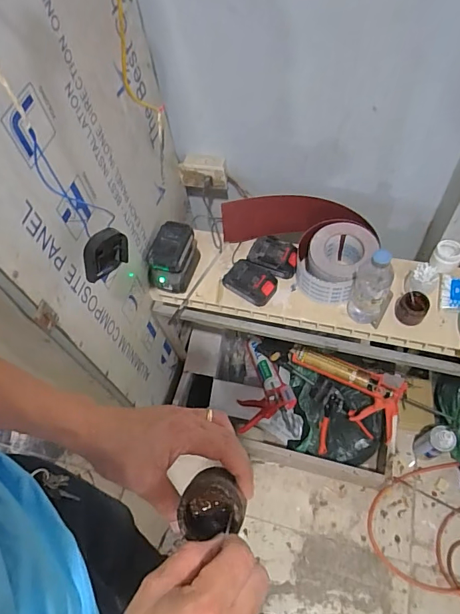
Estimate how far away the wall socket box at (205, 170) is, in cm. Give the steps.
Edges: (179, 172), (226, 172)
Real size ≈ 11.8 cm
Size in pixels = 226 - 179 = 47 px
Focal length ≈ 420 px
Distance from the camera = focal length · real size / size in pixels = 420 · 11.8 / 47 = 105.4 cm
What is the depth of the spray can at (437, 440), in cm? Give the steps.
Edges: (412, 442), (456, 442)
Real size ≈ 12.2 cm
Size in pixels = 456 - 412 = 44 px
Distance from the camera = focal length · real size / size in pixels = 420 · 12.2 / 44 = 116.5 cm
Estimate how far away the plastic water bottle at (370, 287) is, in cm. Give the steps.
Edges: (383, 249), (361, 323)
Real size ≈ 15.4 cm
Size in pixels = √((383 - 361)² + (323 - 249)²) = 77 px
Distance from the camera = focal length · real size / size in pixels = 420 · 15.4 / 77 = 84.0 cm
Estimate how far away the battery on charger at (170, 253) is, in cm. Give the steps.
Edges: (174, 221), (174, 293)
Real size ≈ 16.8 cm
Size in pixels = 293 - 221 = 72 px
Distance from the camera = focal length · real size / size in pixels = 420 · 16.8 / 72 = 98.0 cm
